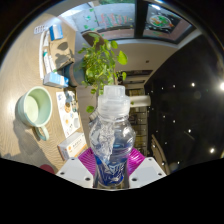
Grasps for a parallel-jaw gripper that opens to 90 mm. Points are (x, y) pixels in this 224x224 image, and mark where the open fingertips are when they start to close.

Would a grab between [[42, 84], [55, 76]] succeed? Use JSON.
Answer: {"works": false, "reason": "blocked"}

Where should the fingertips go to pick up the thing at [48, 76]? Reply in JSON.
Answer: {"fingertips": [[50, 90], [53, 71]]}

